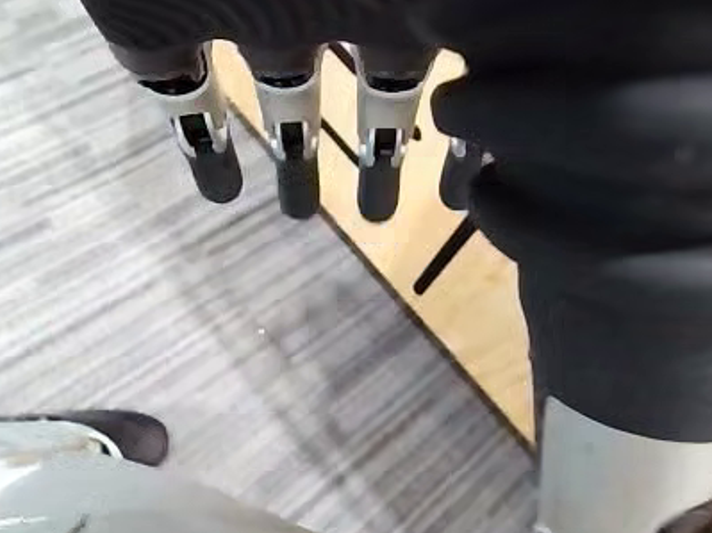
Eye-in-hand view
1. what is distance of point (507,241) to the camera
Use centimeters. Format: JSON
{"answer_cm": 6.5}
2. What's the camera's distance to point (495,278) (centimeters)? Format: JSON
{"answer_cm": 42.8}
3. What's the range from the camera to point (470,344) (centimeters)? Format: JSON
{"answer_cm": 49.6}
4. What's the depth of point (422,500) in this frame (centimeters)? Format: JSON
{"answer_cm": 51.9}
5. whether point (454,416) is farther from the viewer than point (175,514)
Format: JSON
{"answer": true}
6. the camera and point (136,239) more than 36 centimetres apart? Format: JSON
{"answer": true}
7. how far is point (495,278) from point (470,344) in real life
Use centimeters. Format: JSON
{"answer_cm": 9.2}
